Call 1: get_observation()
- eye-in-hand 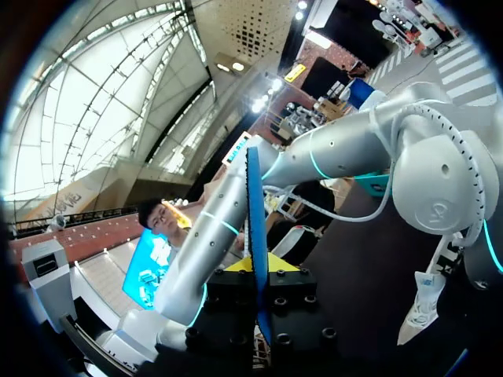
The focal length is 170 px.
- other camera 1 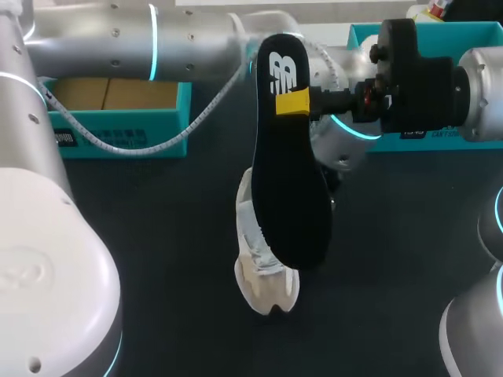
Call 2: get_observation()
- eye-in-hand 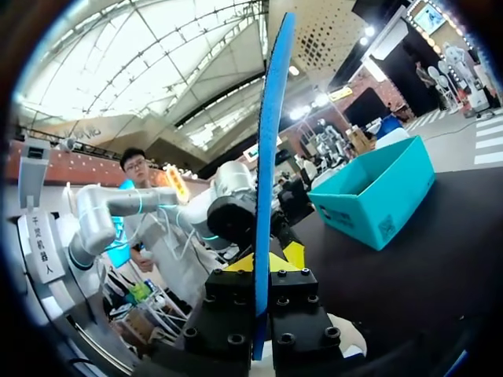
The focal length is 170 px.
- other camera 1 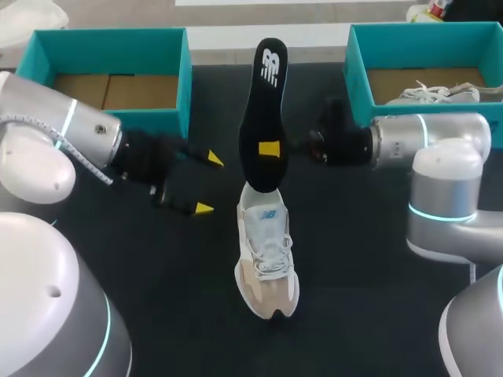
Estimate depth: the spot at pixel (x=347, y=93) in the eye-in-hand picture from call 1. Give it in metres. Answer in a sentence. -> The spot at pixel (x=347, y=93) in the eye-in-hand picture from call 1 sits 2.35 meters from the camera.
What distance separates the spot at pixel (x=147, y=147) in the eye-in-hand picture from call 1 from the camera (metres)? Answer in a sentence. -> Along the camera's viewing axis, the spot at pixel (x=147, y=147) in the eye-in-hand picture from call 1 is 4.36 meters out.
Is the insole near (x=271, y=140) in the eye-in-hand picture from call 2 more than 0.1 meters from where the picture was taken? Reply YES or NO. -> NO
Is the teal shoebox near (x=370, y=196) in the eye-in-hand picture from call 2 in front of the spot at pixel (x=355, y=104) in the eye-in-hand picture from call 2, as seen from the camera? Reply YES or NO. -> YES
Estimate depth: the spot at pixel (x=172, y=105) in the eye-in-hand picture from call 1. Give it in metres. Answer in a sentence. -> Measured from the camera, the spot at pixel (x=172, y=105) in the eye-in-hand picture from call 1 is 4.33 meters away.
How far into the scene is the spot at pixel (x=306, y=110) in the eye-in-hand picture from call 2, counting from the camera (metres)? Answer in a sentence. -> The spot at pixel (x=306, y=110) in the eye-in-hand picture from call 2 sits 5.83 meters from the camera.
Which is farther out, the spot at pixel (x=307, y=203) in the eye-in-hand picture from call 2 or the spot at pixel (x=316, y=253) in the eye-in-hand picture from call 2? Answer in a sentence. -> When the spot at pixel (x=307, y=203) in the eye-in-hand picture from call 2 and the spot at pixel (x=316, y=253) in the eye-in-hand picture from call 2 are compared by camera distance, the farther is the spot at pixel (x=307, y=203) in the eye-in-hand picture from call 2.
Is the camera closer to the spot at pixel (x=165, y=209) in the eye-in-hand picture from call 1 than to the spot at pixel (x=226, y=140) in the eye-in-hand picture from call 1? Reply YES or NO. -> YES
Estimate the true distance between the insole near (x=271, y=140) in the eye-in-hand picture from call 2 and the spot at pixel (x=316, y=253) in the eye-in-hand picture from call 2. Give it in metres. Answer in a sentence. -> Between the insole near (x=271, y=140) in the eye-in-hand picture from call 2 and the spot at pixel (x=316, y=253) in the eye-in-hand picture from call 2, the distance is 0.48 meters.
